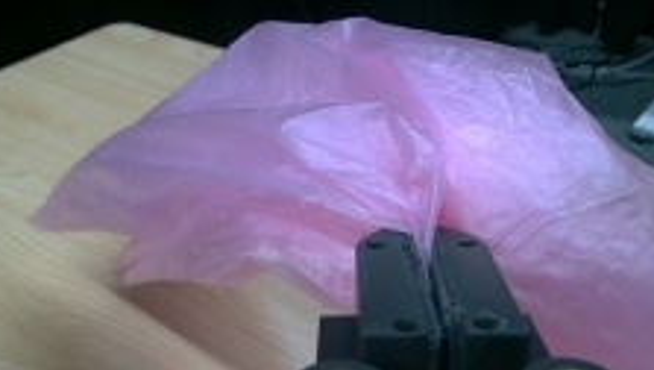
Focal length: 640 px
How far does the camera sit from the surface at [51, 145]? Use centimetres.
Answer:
Its depth is about 53.9 centimetres.
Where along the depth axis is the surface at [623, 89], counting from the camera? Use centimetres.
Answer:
The surface at [623, 89] sits about 183.7 centimetres away.
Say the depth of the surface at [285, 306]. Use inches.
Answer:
About 14.2 inches.
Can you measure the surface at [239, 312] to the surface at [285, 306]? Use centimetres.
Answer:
Around 2.7 centimetres, point to point.
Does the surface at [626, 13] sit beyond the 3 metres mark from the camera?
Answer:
no
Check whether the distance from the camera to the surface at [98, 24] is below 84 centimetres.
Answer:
no
